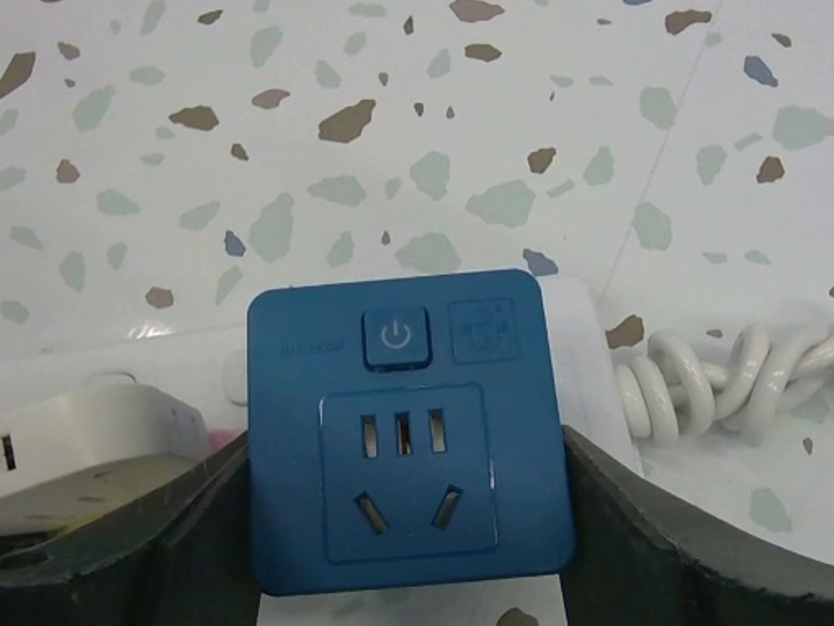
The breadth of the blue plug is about 6 centimetres.
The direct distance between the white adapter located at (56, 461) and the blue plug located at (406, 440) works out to 7 centimetres.
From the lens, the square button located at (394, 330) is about 12 centimetres away.
